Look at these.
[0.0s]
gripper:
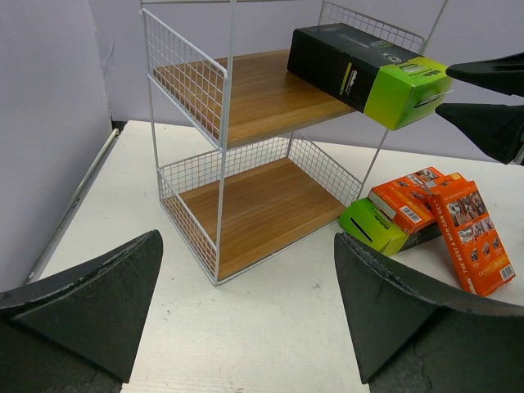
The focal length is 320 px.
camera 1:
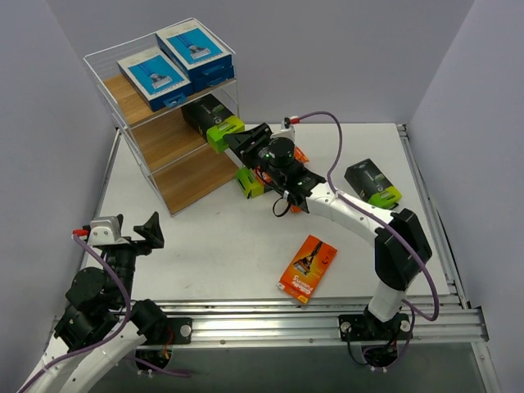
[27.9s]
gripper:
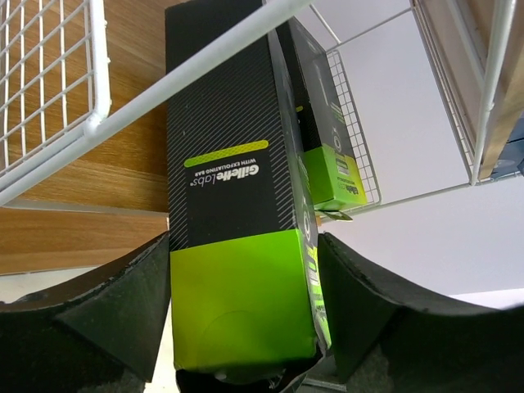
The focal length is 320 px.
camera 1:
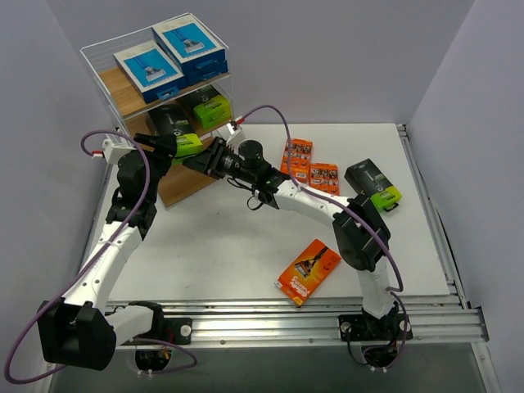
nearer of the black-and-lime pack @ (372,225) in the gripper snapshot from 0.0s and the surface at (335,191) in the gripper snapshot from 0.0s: the black-and-lime pack @ (372,225) in the gripper snapshot from 0.0s
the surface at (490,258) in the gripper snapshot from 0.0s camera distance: 20.4 inches
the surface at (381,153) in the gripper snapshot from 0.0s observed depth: 31.2 inches
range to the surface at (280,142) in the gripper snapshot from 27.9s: 5.2 inches
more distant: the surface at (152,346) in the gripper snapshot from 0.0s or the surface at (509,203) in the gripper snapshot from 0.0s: the surface at (509,203) in the gripper snapshot from 0.0s
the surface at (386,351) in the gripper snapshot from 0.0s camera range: 3.5 inches
